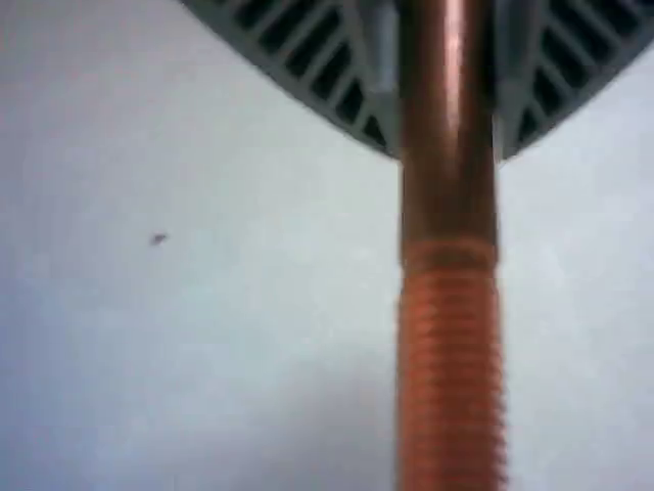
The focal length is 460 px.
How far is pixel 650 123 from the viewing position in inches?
5.40

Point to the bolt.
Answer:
[450,308]

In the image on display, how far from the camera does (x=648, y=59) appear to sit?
0.129m
